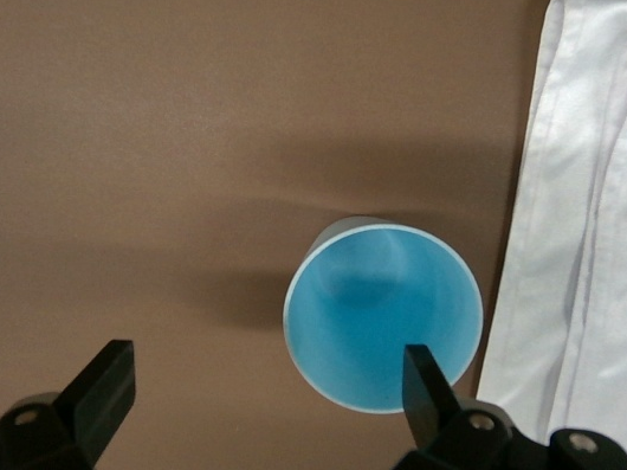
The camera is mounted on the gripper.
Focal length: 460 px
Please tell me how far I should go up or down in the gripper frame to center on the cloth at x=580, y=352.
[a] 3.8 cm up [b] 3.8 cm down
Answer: b
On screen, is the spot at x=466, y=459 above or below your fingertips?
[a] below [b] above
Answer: a
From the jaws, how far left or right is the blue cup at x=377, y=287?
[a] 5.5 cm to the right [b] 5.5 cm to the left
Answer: a
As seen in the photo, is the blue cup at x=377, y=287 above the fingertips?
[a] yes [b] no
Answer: a
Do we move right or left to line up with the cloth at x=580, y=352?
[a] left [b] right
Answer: b
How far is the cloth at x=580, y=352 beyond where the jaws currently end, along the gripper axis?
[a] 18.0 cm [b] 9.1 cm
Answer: b
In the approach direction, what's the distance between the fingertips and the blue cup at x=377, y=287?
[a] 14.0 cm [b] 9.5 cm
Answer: b
